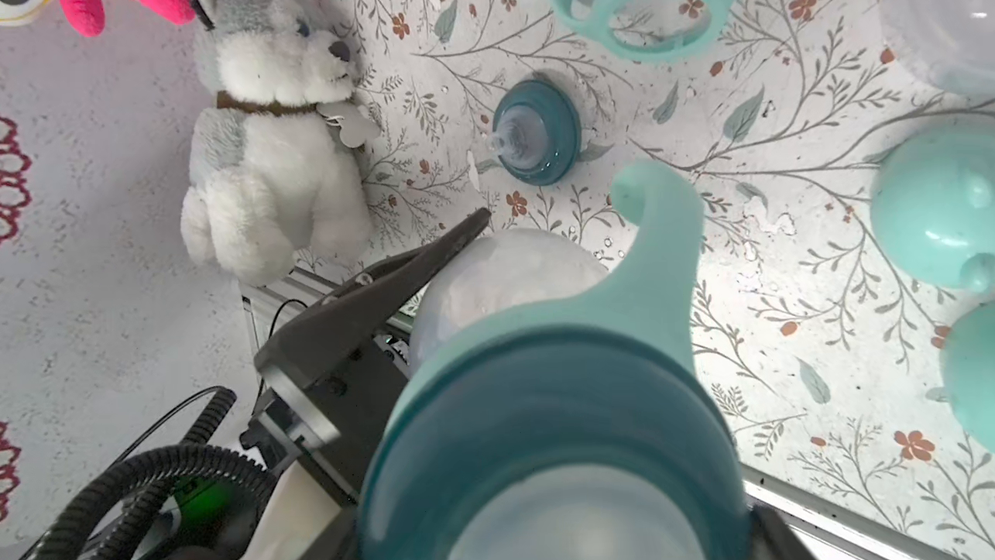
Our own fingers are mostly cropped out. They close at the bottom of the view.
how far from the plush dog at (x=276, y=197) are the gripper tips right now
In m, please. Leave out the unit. 0.409
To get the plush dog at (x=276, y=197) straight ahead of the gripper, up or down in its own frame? down
